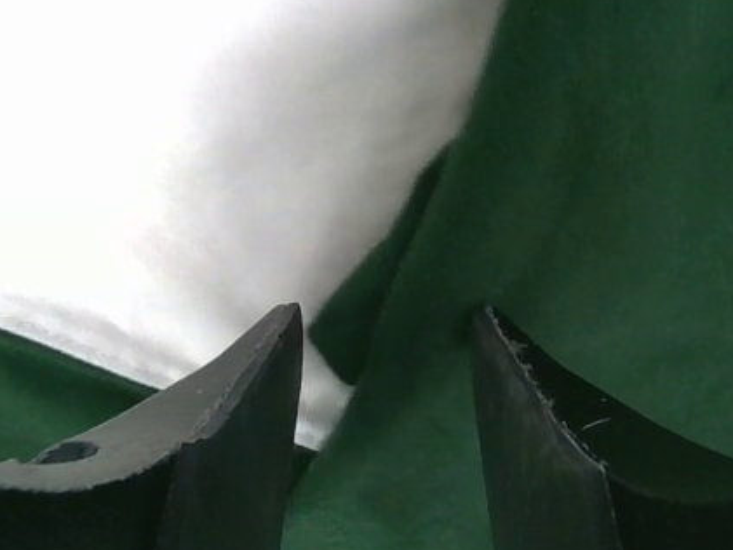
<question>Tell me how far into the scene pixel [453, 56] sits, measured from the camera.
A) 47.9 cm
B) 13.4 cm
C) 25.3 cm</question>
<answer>B</answer>
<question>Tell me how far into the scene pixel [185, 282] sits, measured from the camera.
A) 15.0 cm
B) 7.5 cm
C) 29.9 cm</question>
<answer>A</answer>
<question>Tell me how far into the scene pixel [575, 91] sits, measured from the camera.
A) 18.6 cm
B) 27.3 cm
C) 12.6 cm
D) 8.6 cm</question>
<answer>C</answer>
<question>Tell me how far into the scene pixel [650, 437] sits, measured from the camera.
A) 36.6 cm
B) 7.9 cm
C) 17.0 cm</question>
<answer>B</answer>
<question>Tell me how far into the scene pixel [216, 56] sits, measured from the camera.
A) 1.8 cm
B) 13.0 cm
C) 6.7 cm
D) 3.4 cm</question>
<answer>B</answer>
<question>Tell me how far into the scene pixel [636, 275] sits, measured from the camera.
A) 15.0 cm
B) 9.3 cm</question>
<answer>A</answer>
